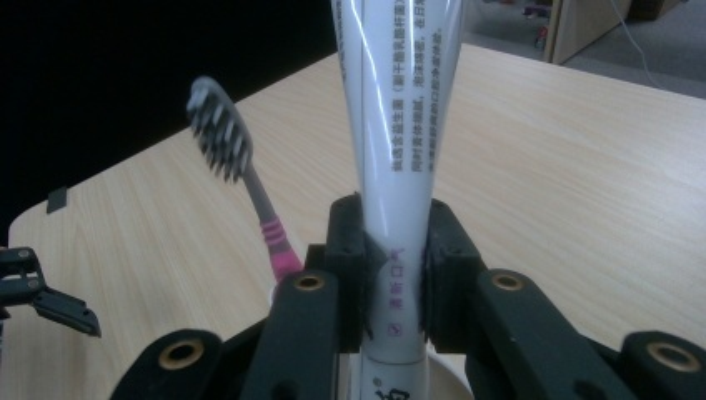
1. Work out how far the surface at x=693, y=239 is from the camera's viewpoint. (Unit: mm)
I'd say 237 mm.
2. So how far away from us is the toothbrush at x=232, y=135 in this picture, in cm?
I'd say 11.2 cm.
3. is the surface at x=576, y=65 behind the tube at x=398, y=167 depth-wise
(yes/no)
Yes
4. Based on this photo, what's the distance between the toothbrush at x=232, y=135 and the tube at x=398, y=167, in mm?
That's roughly 59 mm.
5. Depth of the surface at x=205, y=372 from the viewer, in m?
Estimated at 0.053 m.
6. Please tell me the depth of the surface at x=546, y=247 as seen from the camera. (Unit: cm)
25.4 cm.
